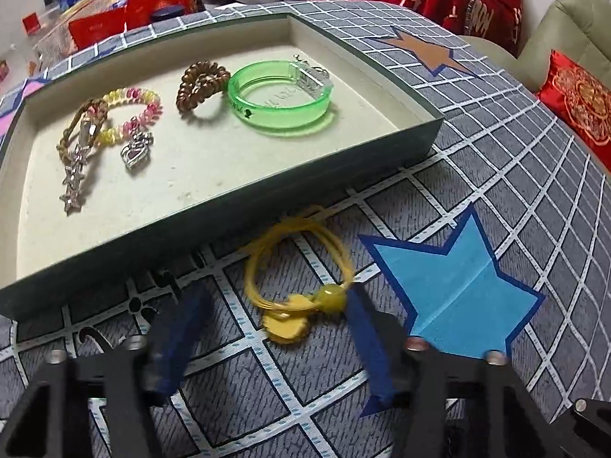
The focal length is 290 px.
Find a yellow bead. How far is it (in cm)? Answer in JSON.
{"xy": [331, 297], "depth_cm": 11.7}
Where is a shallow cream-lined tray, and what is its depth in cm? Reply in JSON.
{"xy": [215, 174], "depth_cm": 16.0}
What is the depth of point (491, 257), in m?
0.136
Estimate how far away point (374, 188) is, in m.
0.162
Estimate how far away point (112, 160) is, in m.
0.167
